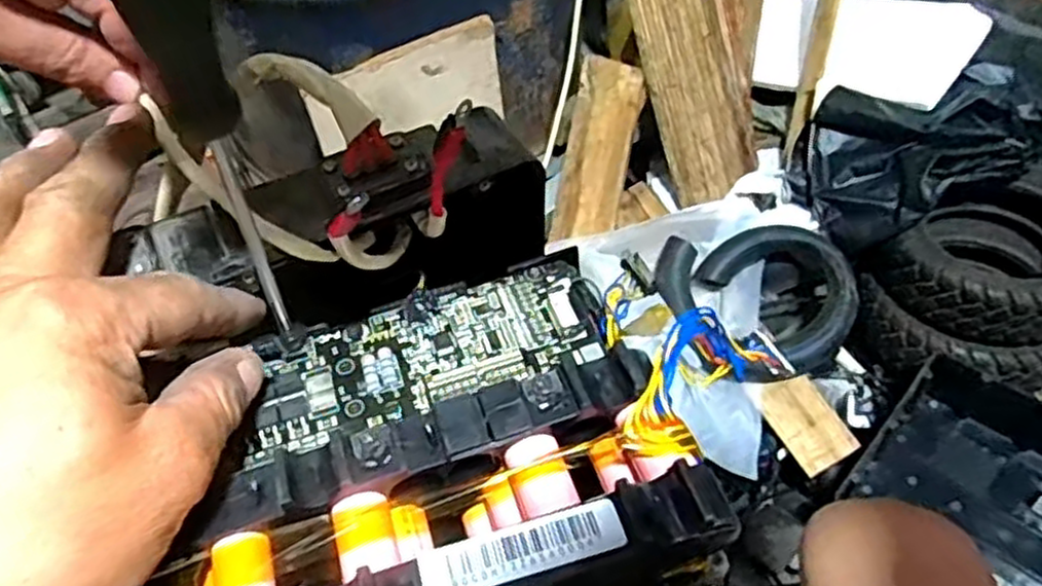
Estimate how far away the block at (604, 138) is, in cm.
106.0
